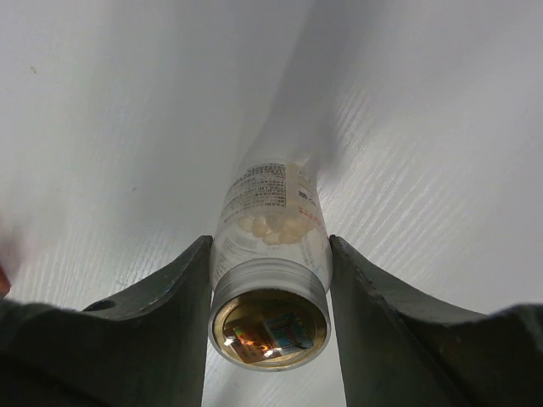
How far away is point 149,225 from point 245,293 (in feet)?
0.404

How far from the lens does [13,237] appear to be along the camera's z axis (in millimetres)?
208

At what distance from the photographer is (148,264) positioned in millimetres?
216

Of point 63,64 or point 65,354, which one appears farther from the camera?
point 63,64

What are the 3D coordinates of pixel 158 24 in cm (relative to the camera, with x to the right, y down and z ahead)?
(-5.4, -8.4, 15.2)

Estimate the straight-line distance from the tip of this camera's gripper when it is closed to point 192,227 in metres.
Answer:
0.072

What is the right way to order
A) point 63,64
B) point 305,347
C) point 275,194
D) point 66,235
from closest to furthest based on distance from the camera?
point 305,347 → point 275,194 → point 63,64 → point 66,235

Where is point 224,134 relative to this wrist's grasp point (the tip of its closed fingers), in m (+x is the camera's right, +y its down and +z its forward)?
(-0.026, -0.055, 0.026)

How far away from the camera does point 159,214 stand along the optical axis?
19.8 cm

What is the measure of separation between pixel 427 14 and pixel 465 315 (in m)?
0.142

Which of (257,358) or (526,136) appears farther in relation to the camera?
(526,136)

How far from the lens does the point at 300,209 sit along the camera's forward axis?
127 mm

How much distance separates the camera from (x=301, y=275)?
0.105m

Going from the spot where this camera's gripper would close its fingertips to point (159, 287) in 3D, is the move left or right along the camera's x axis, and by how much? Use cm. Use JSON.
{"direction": "left", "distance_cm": 3.0}

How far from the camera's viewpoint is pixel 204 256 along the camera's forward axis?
0.119 meters

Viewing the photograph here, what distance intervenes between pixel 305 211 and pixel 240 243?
0.095 feet

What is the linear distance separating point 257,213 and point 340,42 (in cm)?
9.3

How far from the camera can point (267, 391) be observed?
0.274 meters

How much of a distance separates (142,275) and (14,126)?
0.112 m

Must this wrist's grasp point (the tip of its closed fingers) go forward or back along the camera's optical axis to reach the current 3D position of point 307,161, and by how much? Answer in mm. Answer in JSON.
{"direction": "forward", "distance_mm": 32}

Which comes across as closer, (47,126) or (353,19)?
(353,19)

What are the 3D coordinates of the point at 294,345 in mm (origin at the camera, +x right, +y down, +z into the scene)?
(6, 45, 106)

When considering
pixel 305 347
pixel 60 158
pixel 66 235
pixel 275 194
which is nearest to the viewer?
pixel 305 347

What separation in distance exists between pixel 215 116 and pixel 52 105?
8.5 cm

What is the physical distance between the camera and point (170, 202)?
7.66 inches

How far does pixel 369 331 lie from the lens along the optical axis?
8.4 cm

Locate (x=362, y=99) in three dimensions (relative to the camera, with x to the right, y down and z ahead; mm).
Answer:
(44, -53, 166)
